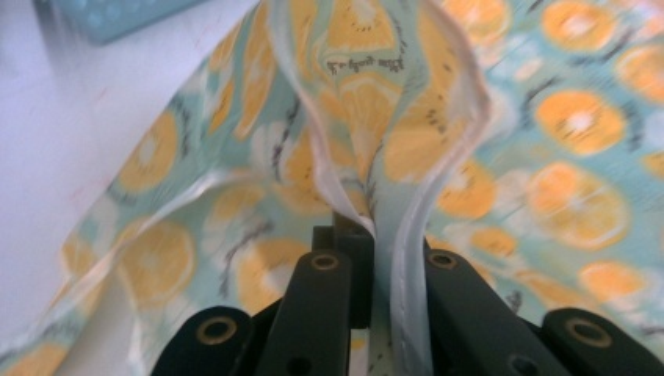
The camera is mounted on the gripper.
[request] Estimate the distance between the camera and the fabric at column 547, row 157. Report lengths in mm.
[reply] 204
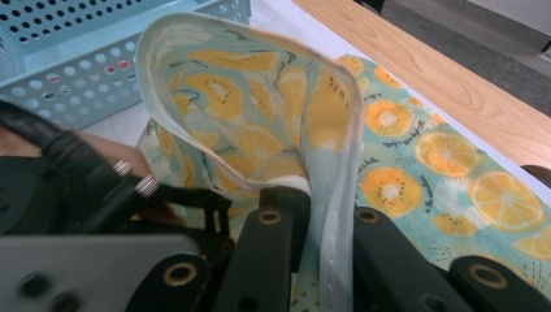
[request] Estimate the distance between the camera and pixel column 408, row 109. Report lengths in mm.
[reply] 288
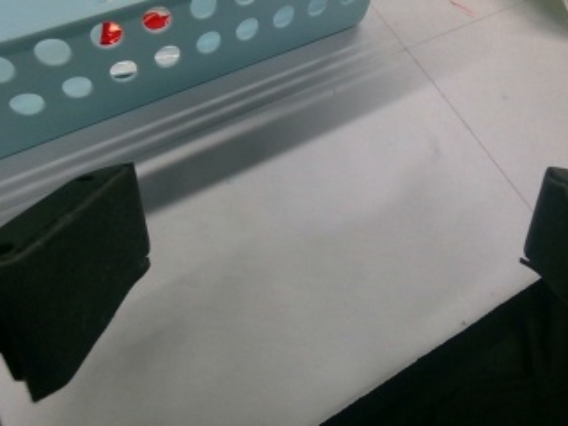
[request] Estimate the distance between the camera and the blue basket at column 68, row 80. Report lengths in mm.
[reply] 128
